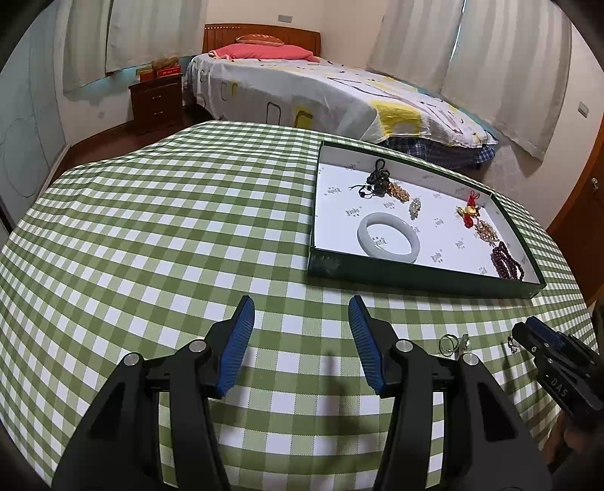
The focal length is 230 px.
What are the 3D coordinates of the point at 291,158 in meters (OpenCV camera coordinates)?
(-0.017, -0.129, 0.338)

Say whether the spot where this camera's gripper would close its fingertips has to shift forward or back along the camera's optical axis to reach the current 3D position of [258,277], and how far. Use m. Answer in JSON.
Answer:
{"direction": "forward", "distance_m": 0.054}

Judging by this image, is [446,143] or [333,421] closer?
[333,421]

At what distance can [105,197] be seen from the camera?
223mm

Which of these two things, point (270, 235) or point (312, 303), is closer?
point (312, 303)

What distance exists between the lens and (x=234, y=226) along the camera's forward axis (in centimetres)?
22.0

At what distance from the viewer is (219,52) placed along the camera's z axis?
1383 mm

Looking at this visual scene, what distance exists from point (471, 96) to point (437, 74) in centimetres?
32.7

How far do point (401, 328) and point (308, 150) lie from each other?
33.2cm

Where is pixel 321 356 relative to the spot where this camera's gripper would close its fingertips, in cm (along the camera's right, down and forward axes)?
(1.4, 4.3, 1.7)

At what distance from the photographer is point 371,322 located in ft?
0.308

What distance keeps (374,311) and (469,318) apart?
0.109m

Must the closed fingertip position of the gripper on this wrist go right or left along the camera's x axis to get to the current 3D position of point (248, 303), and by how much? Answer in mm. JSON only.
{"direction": "left", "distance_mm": 27}

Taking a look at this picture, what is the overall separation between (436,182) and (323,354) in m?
0.324

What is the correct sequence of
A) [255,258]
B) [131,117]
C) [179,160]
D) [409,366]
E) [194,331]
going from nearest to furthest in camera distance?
[409,366]
[194,331]
[255,258]
[179,160]
[131,117]

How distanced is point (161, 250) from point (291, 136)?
353 mm

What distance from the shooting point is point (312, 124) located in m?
0.609

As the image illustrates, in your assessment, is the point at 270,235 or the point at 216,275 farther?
the point at 270,235

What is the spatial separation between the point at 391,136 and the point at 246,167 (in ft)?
1.404

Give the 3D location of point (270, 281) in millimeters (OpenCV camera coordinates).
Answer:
(-26, 30, 184)

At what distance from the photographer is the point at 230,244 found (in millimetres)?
204

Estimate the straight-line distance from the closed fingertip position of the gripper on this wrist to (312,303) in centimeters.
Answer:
4.7

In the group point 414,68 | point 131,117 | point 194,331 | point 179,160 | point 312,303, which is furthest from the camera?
point 131,117

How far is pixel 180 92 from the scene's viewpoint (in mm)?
1431

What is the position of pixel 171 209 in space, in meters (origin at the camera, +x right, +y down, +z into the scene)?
(-0.142, -0.037, 0.224)

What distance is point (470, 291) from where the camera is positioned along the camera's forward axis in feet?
0.620

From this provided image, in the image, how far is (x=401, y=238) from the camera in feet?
0.787
